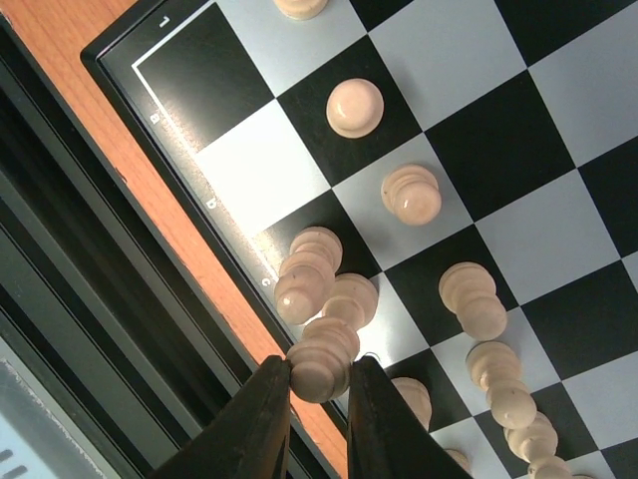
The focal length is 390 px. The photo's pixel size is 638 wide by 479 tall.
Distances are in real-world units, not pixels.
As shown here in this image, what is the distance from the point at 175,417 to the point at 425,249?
139 millimetres

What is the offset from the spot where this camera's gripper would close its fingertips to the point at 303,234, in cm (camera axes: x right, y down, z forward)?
(-0.6, -3.5, 2.4)

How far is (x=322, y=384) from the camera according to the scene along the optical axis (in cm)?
8.5

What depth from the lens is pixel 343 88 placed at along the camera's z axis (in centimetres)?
8.9

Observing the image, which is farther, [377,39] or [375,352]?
[375,352]

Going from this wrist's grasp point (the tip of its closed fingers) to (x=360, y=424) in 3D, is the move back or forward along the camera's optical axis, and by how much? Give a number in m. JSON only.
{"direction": "back", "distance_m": 0.033}

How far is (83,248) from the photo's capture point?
0.170 meters

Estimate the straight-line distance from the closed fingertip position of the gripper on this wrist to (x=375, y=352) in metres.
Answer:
0.044

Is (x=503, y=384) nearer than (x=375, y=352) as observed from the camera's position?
Yes

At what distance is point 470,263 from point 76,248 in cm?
15.9

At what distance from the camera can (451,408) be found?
0.451ft

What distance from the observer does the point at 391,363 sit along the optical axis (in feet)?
0.444

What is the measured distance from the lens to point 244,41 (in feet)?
0.371

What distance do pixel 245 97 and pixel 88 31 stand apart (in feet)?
0.220

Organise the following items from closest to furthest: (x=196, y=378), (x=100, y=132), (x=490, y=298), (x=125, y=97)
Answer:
1. (x=490, y=298)
2. (x=125, y=97)
3. (x=100, y=132)
4. (x=196, y=378)

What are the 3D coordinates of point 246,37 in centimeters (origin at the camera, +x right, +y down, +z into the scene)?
(-2.1, -5.8, 11.3)

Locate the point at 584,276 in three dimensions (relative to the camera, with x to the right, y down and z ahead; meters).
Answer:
(0.081, 0.012, 0.119)

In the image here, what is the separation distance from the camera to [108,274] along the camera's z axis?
0.174 meters

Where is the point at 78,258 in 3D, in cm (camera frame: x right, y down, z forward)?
(-10.4, 0.9, 16.7)

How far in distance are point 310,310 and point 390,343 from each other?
54 mm

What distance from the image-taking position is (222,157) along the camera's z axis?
0.123 m

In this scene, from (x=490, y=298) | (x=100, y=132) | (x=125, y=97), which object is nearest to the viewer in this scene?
(x=490, y=298)

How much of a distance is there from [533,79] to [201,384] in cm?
18.2

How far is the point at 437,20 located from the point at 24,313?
20.3 cm

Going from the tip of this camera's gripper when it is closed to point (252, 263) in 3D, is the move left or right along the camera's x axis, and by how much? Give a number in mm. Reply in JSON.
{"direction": "left", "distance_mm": 24}

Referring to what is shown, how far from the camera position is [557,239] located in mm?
117

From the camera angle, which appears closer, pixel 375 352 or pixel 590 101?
pixel 590 101
